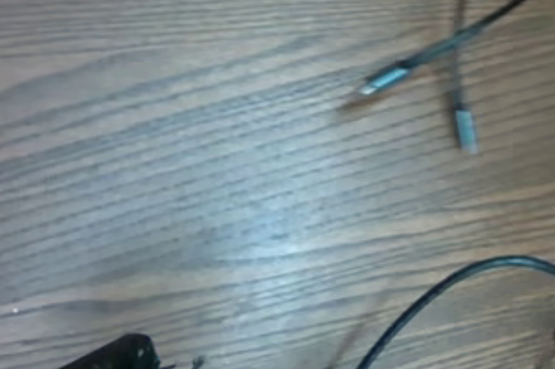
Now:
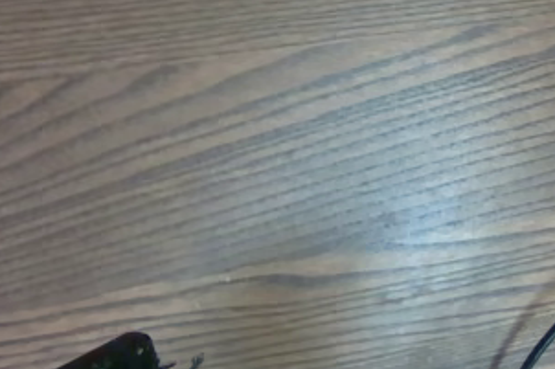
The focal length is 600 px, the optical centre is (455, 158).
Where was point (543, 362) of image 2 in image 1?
out of view
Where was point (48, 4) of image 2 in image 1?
out of view
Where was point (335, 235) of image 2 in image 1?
[147, 255]
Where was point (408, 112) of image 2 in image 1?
[230, 124]
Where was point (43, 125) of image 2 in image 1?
out of view
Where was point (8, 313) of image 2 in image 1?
out of view
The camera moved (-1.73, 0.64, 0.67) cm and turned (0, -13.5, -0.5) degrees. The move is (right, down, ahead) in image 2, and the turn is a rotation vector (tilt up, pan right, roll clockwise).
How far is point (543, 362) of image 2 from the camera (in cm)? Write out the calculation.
Match in image 1: out of view, so can't triangulate
Depth by eye ≈ 33.7 cm
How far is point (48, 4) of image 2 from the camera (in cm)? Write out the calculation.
Match in image 1: out of view, so can't triangulate
Depth by eye ≈ 32.8 cm
